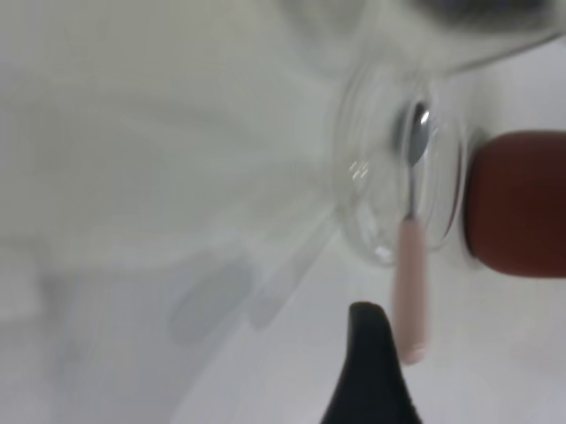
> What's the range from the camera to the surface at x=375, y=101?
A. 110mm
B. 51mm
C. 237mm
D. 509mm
C
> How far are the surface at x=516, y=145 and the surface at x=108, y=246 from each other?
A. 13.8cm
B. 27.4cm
B
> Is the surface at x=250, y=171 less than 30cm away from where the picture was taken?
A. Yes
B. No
A
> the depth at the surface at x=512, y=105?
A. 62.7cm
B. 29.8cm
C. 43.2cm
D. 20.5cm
C
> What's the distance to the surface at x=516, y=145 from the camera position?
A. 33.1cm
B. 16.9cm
A
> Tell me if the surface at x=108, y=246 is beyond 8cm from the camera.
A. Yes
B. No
A
